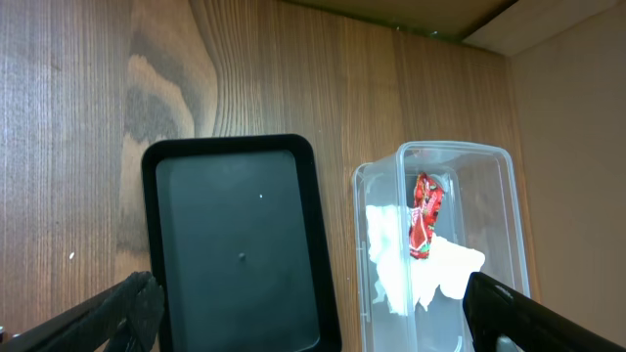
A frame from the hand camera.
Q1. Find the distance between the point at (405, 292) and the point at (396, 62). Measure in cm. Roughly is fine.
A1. ~35 centimeters

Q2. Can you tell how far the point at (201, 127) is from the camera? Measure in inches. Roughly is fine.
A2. ~15 inches

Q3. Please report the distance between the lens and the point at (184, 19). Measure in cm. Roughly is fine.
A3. ~39 centimeters

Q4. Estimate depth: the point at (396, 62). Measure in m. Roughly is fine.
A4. ~0.51 meters

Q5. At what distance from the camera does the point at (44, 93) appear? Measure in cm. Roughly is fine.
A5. ~32 centimeters

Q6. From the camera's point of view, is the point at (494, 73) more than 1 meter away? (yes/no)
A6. no

